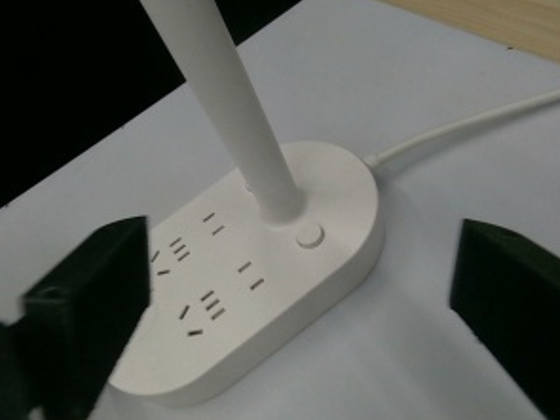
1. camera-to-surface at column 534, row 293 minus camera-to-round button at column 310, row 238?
Approximately -13.8 centimetres
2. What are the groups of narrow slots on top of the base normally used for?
Plugging in electrical devices
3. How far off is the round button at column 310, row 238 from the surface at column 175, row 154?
Approximately 17.3 centimetres
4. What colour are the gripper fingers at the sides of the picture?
The gripper fingers are black.
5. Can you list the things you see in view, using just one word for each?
Base, post, button, sockets, cable, table, gripper
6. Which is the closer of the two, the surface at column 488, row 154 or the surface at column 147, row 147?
The surface at column 488, row 154
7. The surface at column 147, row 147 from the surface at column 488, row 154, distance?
Approximately 26.3 centimetres
